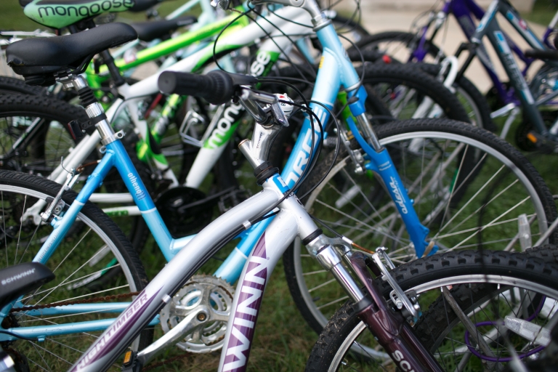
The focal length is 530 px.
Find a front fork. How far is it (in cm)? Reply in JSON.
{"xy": [388, 174], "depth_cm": 114.9}
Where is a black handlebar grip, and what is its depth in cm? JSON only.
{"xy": [198, 85], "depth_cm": 79.2}
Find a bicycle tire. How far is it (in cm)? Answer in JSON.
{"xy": [386, 134], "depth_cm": 116.2}
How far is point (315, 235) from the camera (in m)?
0.91
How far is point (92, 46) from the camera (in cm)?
104.3
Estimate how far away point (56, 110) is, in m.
1.22
